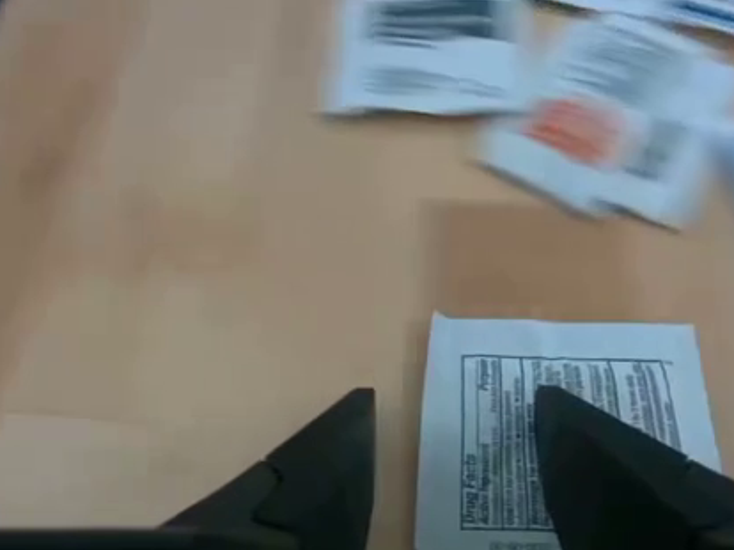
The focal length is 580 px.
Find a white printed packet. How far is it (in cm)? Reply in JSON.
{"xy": [431, 45], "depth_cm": 15.0}
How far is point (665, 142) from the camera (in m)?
0.14
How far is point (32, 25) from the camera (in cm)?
16.2
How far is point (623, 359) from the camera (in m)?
0.12
